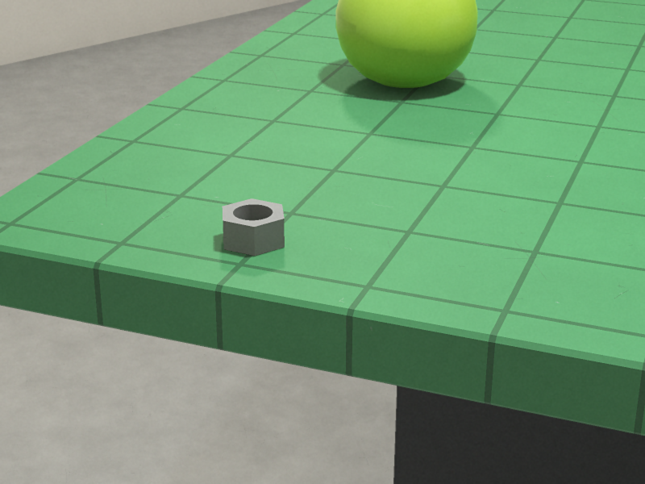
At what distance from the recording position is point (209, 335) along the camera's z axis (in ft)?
1.598

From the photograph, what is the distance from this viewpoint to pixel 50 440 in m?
1.599

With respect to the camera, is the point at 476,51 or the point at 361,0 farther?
the point at 476,51

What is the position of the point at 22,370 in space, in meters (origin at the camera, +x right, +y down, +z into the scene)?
(-0.438, 0.188, 1.759)

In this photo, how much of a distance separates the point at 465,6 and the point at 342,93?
86 millimetres

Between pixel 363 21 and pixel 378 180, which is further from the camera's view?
pixel 363 21

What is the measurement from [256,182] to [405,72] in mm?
144

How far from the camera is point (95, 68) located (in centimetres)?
309.9

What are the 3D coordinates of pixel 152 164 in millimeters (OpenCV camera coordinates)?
(-84, -38, 594)

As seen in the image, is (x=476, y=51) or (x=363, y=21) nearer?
(x=363, y=21)

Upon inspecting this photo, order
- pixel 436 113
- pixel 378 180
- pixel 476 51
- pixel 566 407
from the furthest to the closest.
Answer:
pixel 476 51
pixel 436 113
pixel 378 180
pixel 566 407

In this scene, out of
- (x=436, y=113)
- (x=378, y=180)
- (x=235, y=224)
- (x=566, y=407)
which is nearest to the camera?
(x=566, y=407)

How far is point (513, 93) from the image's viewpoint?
0.698 metres

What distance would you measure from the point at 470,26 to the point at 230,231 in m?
0.244

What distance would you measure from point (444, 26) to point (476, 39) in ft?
0.469

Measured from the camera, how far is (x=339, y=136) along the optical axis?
631 millimetres

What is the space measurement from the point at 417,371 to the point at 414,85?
272 mm

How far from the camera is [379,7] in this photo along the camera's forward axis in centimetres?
66.1

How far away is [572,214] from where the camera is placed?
0.542 meters

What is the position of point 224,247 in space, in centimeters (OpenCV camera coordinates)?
(-4.1, 0.2, 50.6)

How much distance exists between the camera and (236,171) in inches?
23.09

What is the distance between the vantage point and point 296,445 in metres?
1.591

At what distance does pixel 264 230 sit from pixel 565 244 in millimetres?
129
